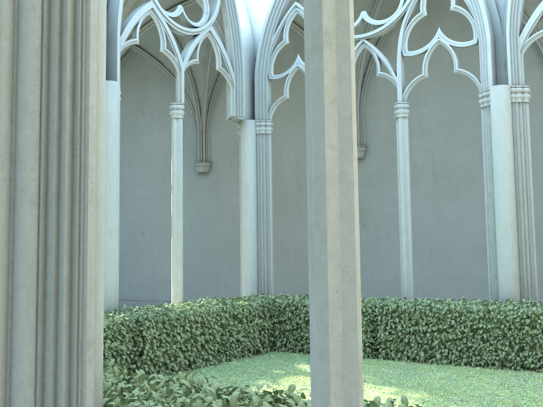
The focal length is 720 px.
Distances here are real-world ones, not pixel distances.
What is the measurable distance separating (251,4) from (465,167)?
5.68 metres

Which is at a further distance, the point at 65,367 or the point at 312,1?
the point at 65,367

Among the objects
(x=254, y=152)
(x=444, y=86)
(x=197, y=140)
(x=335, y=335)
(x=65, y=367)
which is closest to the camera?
(x=335, y=335)

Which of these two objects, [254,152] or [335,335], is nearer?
[335,335]

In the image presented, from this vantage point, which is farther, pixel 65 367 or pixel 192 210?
pixel 192 210

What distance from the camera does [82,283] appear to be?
3408 mm

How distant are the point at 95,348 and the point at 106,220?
20.5 feet

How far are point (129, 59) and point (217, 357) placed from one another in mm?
13077

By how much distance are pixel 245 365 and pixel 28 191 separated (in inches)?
282

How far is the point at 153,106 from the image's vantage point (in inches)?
806

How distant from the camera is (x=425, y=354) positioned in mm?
10235

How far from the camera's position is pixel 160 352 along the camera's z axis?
934cm

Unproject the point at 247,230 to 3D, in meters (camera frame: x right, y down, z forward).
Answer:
(-0.43, 0.48, 12.91)

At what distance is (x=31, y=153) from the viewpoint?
3405 millimetres

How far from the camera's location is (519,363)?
941 cm

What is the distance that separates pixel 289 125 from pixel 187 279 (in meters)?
5.10

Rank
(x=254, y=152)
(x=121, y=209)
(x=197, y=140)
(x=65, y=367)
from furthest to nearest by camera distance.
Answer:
(x=121, y=209)
(x=197, y=140)
(x=254, y=152)
(x=65, y=367)

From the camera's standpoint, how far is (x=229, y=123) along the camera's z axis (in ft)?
62.1

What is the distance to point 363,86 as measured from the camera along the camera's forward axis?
16670 mm

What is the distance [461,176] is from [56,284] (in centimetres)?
1302

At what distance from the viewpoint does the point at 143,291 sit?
800 inches

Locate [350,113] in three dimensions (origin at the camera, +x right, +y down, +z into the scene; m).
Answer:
(0.29, -0.34, 2.66)

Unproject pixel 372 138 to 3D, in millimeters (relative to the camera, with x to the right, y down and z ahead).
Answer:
(2349, -1510, 16563)
